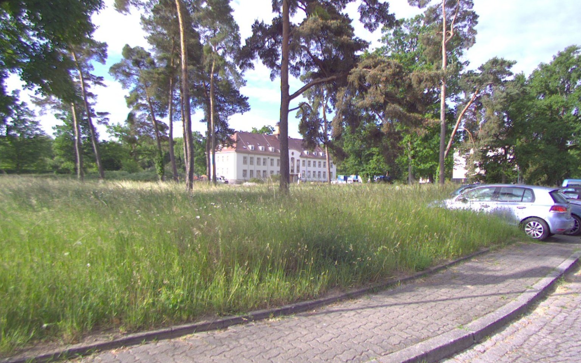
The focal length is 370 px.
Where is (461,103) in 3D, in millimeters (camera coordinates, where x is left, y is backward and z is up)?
(-26043, -57034, 11411)

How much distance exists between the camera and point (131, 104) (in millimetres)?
51481

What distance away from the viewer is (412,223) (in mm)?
6871

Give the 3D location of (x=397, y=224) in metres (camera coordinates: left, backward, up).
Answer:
(-1.78, -6.22, -0.68)

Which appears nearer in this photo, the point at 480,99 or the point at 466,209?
the point at 466,209

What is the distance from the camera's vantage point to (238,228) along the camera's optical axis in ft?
18.5

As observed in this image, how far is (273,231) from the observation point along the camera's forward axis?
17.0ft

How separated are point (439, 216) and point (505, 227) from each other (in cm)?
260

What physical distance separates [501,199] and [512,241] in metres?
2.35

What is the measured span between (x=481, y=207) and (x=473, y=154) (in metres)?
51.9

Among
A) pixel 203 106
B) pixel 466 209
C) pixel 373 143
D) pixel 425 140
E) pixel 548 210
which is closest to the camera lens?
pixel 466 209

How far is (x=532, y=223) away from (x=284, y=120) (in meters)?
10.3

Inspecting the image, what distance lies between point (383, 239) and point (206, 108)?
45.6 meters

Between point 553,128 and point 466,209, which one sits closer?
point 466,209

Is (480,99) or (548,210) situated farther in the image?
(480,99)

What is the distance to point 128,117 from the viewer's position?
2035 inches

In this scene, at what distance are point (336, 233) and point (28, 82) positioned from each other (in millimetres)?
15001

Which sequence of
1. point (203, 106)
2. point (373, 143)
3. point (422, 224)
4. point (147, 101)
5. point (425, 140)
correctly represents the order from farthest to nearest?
point (425, 140) > point (147, 101) > point (203, 106) > point (373, 143) > point (422, 224)

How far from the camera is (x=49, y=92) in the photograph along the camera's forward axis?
15019mm

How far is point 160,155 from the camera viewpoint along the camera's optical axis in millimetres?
52058

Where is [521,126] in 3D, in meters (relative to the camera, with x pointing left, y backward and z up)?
(-39.36, -63.65, 9.08)

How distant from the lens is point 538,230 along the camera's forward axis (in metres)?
9.90

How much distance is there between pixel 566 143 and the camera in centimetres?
7041
